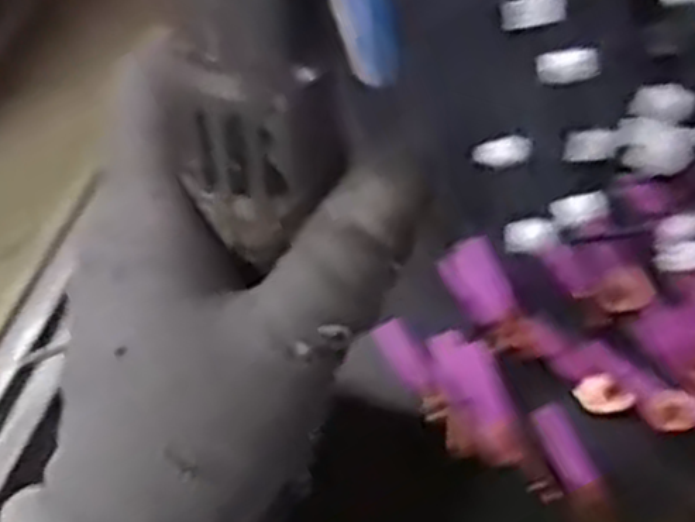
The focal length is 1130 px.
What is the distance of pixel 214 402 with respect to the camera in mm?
258

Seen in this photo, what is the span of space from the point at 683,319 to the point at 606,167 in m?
0.084

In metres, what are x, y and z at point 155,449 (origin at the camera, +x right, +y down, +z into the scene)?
(-0.044, 0.043, 0.257)

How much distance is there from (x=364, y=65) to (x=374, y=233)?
0.045 meters

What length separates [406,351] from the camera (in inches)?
21.99

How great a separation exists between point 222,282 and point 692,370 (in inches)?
13.70

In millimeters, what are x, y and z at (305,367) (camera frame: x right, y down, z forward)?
(-10, 25, 263)

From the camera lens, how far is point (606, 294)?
0.557 m

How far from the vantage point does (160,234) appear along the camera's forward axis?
0.269 m

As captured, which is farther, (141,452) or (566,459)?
(566,459)

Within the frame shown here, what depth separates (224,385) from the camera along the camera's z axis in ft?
0.848

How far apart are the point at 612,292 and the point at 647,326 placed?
0.029 m

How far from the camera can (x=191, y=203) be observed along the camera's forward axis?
27.6cm

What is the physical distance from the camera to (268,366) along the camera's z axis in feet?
0.853

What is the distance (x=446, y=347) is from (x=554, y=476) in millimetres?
81

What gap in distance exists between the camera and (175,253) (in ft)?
0.881

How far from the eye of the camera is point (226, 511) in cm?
26.3

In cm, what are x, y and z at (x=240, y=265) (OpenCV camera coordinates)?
(-2.7, 0.1, 28.7)

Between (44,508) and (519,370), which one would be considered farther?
(519,370)
